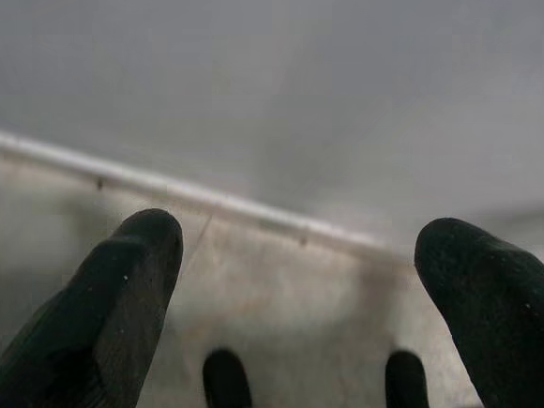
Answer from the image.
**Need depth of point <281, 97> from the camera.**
about 11.6 inches

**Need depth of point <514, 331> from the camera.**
about 2.6 inches

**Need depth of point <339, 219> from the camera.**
about 21.7 inches

